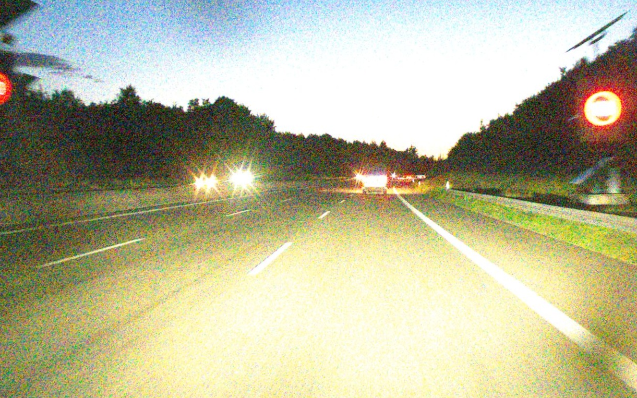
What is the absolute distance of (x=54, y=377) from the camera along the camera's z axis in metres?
6.57

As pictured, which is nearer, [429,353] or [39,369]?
[39,369]

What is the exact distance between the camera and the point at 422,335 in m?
8.27

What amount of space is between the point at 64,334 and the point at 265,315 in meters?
2.11

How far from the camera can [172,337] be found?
26.8 ft

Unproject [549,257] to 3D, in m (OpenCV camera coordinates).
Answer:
(4.50, 1.11, 16.22)

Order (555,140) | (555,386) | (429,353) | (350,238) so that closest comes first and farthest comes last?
1. (555,386)
2. (429,353)
3. (350,238)
4. (555,140)

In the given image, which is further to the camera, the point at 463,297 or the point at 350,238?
the point at 350,238

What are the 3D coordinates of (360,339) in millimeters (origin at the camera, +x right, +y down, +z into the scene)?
(406, 1268, 8037)

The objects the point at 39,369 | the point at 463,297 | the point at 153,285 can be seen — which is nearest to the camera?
the point at 39,369

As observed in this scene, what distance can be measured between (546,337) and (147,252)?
10535 millimetres

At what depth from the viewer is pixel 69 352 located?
752 centimetres

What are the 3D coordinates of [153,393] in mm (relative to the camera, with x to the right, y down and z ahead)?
(-1162, 1309, 6107)

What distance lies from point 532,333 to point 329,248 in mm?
10042

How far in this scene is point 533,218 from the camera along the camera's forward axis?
26.0 metres

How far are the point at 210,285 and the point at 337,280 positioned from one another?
188 cm

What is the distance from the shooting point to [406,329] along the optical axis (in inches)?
336

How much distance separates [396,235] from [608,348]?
14.6m

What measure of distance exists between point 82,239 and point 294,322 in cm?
1209

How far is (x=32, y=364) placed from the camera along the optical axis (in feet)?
23.0

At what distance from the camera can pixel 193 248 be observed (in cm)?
1780

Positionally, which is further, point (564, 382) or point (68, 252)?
point (68, 252)

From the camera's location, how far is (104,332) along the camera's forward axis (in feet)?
27.8
